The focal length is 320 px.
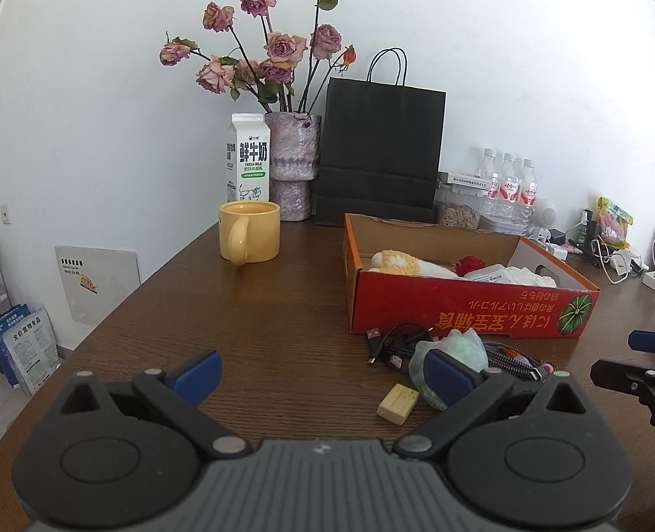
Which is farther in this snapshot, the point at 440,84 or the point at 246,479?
the point at 440,84

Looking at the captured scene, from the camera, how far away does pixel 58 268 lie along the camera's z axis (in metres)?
0.901

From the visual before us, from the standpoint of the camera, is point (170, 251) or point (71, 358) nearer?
point (71, 358)

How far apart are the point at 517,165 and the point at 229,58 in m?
0.741

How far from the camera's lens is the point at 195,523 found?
34mm

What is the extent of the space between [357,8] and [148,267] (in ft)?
3.107

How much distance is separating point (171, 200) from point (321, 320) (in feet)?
2.214

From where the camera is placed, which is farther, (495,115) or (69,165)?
(69,165)

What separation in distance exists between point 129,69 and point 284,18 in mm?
467

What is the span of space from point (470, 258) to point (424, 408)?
0.289 meters

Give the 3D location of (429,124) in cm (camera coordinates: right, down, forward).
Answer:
(21.5, -30.0, 60.1)

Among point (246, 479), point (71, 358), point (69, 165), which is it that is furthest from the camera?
point (69, 165)

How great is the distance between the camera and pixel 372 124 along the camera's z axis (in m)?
0.617

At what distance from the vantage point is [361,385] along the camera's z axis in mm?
250

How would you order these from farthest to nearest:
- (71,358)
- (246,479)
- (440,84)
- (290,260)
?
(440,84), (290,260), (71,358), (246,479)

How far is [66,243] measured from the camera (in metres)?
0.863

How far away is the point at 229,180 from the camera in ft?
2.065

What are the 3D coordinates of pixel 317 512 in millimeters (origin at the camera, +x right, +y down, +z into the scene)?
(-1, 40, 40)

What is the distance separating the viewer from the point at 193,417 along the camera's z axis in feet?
0.218

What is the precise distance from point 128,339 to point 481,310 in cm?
36.3

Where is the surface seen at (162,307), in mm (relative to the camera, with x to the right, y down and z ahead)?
(-190, 47, 330)

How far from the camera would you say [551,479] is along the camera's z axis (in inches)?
1.50

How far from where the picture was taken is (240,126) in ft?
1.860
